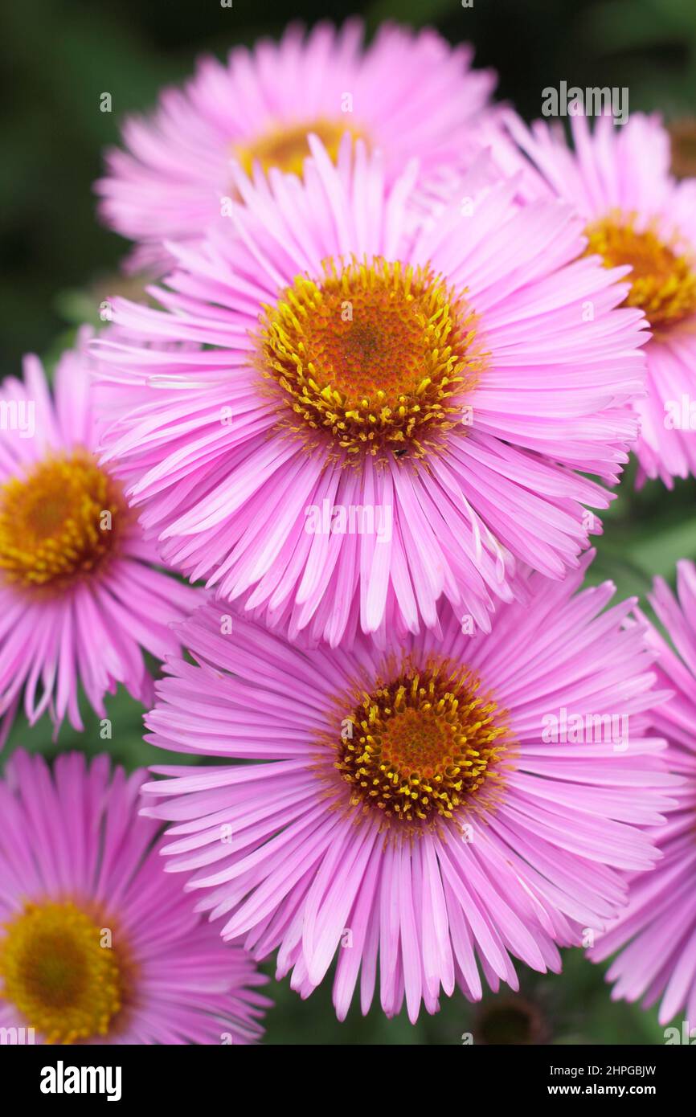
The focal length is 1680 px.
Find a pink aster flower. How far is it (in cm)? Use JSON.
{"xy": [373, 401], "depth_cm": 13.7}
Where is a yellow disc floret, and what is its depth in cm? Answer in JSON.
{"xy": [370, 355], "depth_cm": 14.0}
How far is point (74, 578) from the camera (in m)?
0.155
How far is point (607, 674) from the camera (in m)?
0.135
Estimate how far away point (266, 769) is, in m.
0.136
